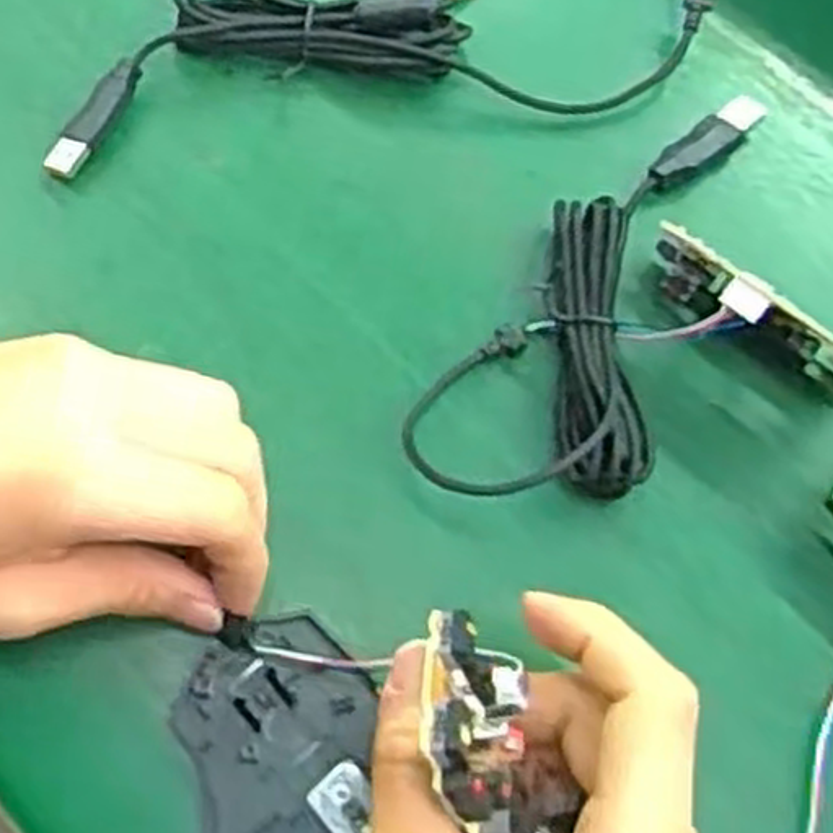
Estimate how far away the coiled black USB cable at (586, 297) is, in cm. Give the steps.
Edge pixels: (757, 102), (476, 497)
Real span: about 15.6 cm
Span in pixels = sqrt((757 - 476)^2 + (497 - 102)^2) = 485 px
Focal length: about 1230 px
Depth = focal length * real span / span in pixels = 1230 * 15.6 / 485 = 39.6 cm
